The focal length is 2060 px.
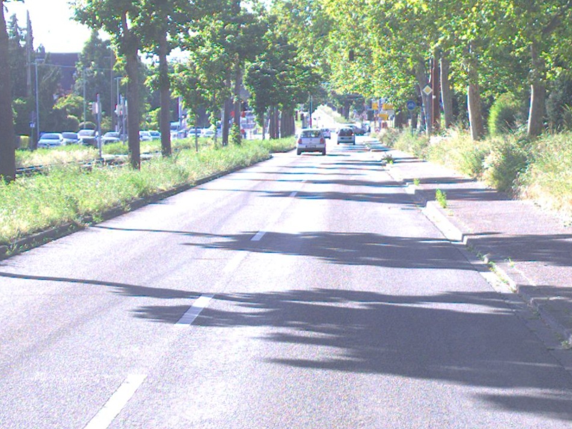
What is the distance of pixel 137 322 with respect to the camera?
51.4 ft

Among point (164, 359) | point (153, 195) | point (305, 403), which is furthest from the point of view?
point (153, 195)

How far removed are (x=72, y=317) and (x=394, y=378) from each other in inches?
179

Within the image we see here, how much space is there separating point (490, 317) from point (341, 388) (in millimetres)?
4530

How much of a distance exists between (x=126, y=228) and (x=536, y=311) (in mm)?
13479

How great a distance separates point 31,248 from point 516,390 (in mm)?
13491

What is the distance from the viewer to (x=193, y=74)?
63.8 m

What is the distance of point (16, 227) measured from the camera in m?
24.9

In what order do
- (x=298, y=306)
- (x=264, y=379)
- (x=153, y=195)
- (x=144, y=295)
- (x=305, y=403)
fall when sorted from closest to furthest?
(x=305, y=403) < (x=264, y=379) < (x=298, y=306) < (x=144, y=295) < (x=153, y=195)

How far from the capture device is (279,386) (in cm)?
1179

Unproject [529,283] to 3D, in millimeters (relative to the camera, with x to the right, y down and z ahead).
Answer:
(2261, 637, 19104)

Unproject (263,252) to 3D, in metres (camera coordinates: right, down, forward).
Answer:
(-0.25, 0.43, 23.69)

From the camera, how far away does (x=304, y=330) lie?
49.1 ft

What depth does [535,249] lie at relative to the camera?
22.8 m

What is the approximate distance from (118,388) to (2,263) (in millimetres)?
10864

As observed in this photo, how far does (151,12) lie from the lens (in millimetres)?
53277

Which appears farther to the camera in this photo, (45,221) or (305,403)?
(45,221)

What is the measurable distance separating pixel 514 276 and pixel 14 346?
7.00 m

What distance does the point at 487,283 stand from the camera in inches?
753

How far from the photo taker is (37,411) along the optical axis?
10.8m

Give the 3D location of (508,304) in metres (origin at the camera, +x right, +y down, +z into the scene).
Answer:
(1.85, 0.74, 17.05)

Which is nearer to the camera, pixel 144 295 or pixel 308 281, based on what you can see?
pixel 144 295

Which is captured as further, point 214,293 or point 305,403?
point 214,293
